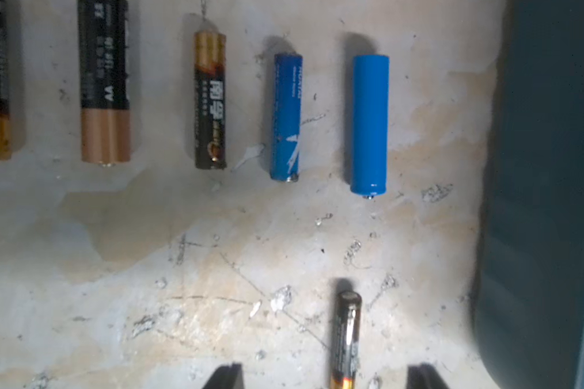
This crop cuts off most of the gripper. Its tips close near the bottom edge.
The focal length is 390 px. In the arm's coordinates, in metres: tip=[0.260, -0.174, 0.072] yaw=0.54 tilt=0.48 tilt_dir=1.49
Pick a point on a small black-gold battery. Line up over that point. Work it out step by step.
Small black-gold battery: pixel (347, 343)
Where the gripper would land: (292, 287)
Offset right in the image ≈ 0.020 m
Offset up in the image ≈ -0.020 m
Image right, in the arm's axes = (cos(yaw), sin(yaw)) = (cos(0.54), sin(0.54)) = (0.858, 0.514)
Image up, in the arm's axes = (-sin(yaw), cos(yaw)) = (-0.514, 0.858)
Move = offset right × image right + offset up × image up = 0.020 × (0.858, 0.514) + (-0.020) × (-0.514, 0.858) = (0.027, -0.007) m
Target = tip + move = (0.260, -0.174) + (0.027, -0.007) = (0.287, -0.181) m
Distance to move = √(0.027² + (-0.007)²) = 0.028 m
Lined up already (within 0.02 m)? 0.028 ≥ 0.02, so no
